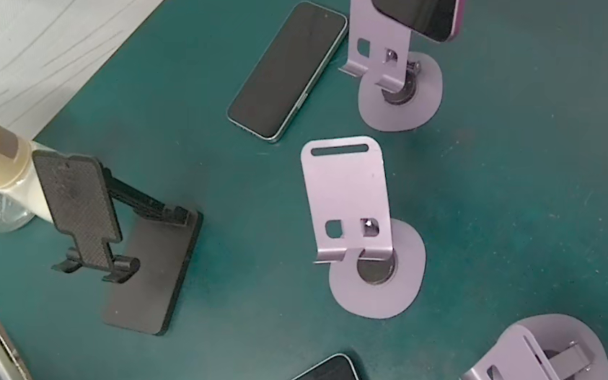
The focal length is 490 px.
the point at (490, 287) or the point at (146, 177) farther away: the point at (146, 177)
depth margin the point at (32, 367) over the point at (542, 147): 125 millimeters
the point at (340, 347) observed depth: 396 millimeters
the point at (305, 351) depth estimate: 408 millimeters
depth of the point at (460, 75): 449 millimeters
